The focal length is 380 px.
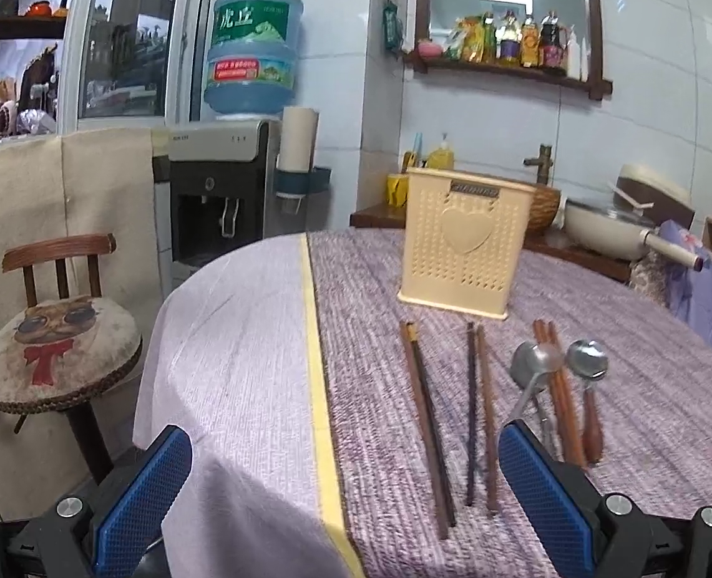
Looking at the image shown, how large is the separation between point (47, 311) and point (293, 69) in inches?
34.24

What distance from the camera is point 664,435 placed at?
0.221 metres

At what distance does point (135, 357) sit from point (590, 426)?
0.588 metres

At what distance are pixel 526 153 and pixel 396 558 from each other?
1381mm

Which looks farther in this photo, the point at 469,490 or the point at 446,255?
the point at 446,255

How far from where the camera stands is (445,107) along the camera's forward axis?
1280 millimetres

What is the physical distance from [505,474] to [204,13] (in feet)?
4.441

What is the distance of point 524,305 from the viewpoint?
470mm

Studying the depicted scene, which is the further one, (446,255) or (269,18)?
(269,18)

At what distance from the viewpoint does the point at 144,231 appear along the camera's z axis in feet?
3.105

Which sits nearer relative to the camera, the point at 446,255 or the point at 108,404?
the point at 446,255

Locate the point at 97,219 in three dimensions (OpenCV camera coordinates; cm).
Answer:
(-63.9, -18.6, 78.3)

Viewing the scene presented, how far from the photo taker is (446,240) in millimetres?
411

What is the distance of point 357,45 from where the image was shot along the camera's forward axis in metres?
0.950

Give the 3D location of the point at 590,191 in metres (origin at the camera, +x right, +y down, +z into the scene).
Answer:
(0.851, -0.370, 1.178)

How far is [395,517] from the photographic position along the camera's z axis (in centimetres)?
16.8

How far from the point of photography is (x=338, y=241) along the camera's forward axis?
69.1 centimetres

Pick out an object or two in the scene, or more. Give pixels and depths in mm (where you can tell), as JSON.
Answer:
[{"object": "cream perforated utensil holder", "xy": [460, 248], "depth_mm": 407}, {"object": "cushioned wooden chair", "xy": [57, 341], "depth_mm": 464}, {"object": "wooden-handled spoon", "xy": [588, 363], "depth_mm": 307}, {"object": "striped purple tablecloth", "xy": [656, 398], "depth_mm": 273}, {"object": "metal spoon", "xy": [535, 363], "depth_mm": 293}, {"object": "yellow band", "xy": [316, 373]}]
